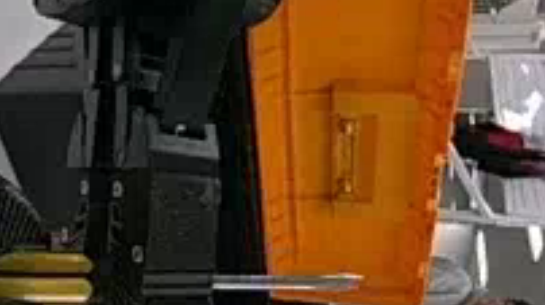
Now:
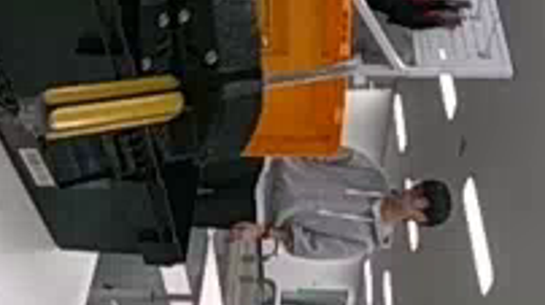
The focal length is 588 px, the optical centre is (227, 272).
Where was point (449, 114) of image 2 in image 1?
[535, 255]
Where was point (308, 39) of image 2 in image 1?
[394, 189]
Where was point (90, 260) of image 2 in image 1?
out of view
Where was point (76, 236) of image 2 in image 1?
out of view
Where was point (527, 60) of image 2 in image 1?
out of view
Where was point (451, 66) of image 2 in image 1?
out of view
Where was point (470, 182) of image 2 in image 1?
out of view
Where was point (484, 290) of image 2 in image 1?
out of view
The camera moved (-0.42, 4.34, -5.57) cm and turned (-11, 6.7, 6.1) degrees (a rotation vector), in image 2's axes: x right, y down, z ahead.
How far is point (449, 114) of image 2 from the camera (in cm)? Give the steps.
In image 1: (535, 255)
Lens distortion: small
Without the rotation = (535, 255) rotated by (11, -6.7, -6.1) degrees = (450, 115)
Shift in x = 450 - 449 = 1 px, too small to triangulate
Depth by eye ≈ 685.3 cm
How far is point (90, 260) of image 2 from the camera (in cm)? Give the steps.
In image 1: out of view, so can't triangulate
Depth by eye ≈ 77.0 cm
